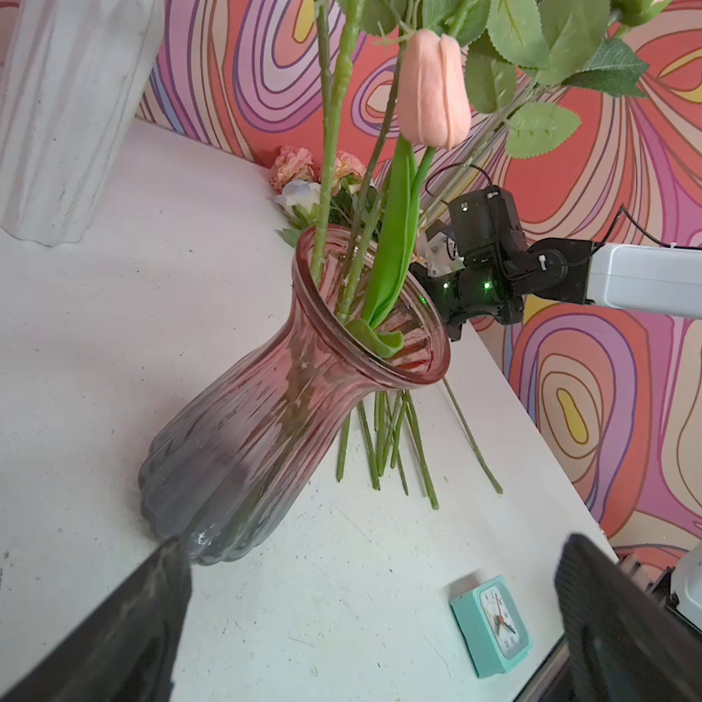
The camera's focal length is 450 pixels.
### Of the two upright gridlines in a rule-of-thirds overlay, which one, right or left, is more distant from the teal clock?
left

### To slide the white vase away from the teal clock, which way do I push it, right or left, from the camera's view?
left

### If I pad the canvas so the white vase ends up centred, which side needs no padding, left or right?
right

